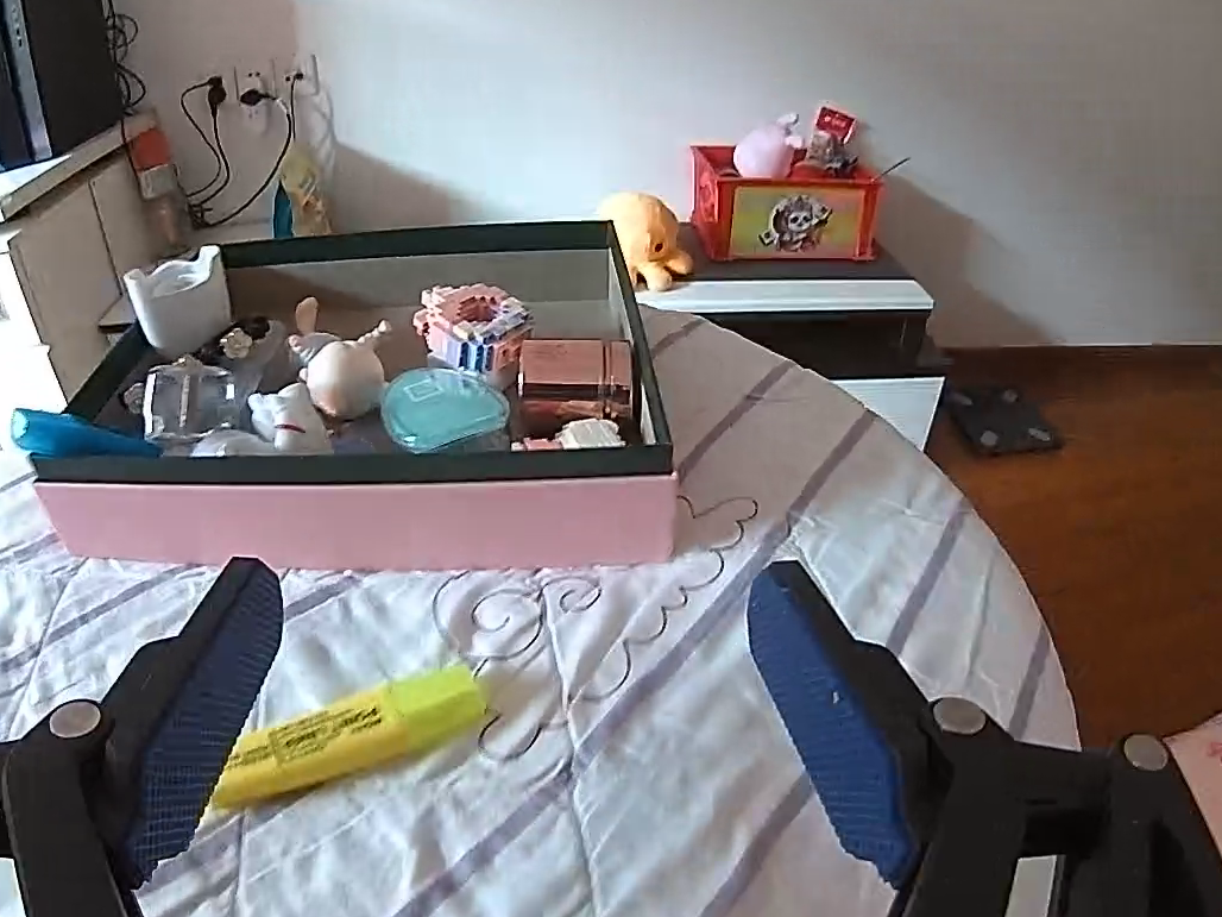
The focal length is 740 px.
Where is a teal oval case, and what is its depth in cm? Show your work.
Location: (442, 412)
Endpoints: (380, 412), (509, 407)
Apparent size = √((509 − 380)² + (412 − 407)²) = 129 px
Physical size ≈ 5.9 cm
Distance = focal length × physical size ÷ apparent size = 740 × 5.9 ÷ 129 = 33.8 cm
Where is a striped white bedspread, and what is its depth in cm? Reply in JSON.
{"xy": [584, 853], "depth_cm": 18.7}
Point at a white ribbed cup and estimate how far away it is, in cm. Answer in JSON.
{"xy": [180, 301], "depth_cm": 36.0}
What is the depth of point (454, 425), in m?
0.317
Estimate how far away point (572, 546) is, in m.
0.286
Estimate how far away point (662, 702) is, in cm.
23.1
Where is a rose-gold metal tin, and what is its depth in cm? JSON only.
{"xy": [573, 380], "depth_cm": 33.6}
